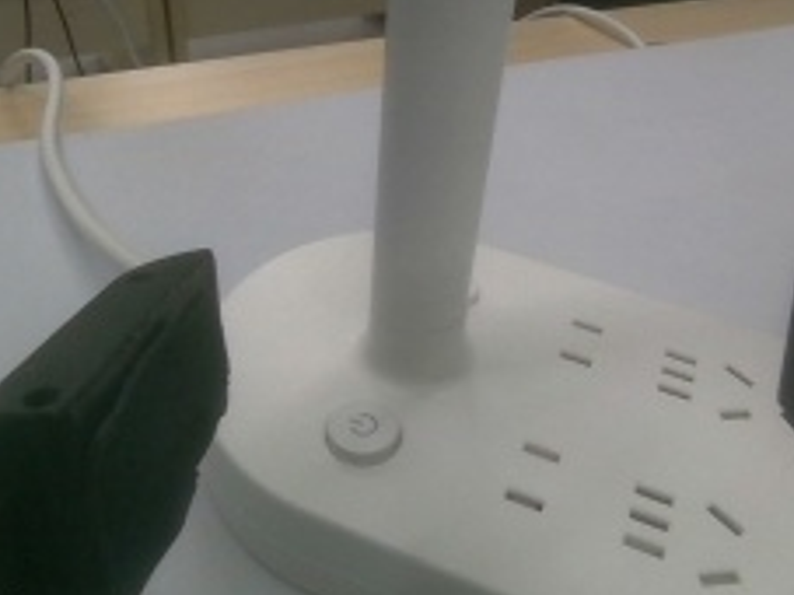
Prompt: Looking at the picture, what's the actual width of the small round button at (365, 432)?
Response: 0.015 m

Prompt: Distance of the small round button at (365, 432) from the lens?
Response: 0.159 m

